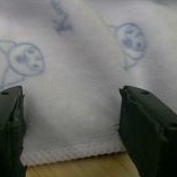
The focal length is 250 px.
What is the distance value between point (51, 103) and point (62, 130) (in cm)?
1.4

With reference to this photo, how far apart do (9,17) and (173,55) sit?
9.5 cm

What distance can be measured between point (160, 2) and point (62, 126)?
104 millimetres

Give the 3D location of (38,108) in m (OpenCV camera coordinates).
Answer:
(-0.025, 0.010, 0.120)

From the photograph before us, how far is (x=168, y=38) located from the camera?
14.3 cm

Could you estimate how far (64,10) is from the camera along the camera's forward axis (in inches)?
5.27

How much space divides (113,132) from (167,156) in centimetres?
4.7

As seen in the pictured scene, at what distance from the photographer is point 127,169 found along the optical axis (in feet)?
0.383

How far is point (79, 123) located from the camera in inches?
4.69

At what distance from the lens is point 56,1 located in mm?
138

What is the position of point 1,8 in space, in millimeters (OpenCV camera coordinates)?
(-53, -49, 142)

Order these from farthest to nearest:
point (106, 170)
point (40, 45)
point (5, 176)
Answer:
point (40, 45)
point (106, 170)
point (5, 176)

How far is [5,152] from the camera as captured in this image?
0.232 feet

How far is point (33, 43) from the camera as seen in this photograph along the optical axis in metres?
0.137

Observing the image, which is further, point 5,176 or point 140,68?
point 140,68

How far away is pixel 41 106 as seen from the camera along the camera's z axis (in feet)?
0.393

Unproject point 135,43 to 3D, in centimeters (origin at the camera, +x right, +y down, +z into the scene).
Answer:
(2.6, -2.6, 14.6)

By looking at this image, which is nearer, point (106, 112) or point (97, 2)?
point (106, 112)

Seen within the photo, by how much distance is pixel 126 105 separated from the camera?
3.90 inches

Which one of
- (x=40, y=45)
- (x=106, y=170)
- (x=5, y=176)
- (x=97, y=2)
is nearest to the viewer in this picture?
(x=5, y=176)

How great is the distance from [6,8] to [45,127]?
0.077m

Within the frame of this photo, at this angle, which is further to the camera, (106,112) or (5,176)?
(106,112)
